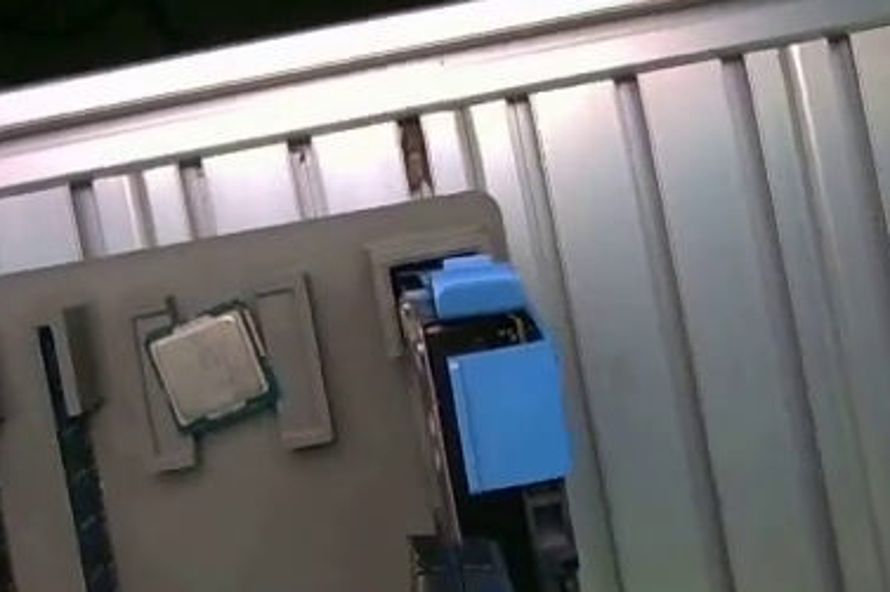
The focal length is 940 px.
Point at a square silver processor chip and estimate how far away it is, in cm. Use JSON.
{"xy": [211, 369], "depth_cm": 31.5}
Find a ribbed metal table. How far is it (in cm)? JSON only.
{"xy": [832, 303], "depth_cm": 33.9}
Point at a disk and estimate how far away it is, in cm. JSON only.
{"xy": [499, 404], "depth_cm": 17.6}
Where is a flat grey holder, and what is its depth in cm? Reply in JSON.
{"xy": [267, 546], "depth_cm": 32.8}
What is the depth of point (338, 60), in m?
0.335
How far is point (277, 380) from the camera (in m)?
0.318
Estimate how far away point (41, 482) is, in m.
0.326
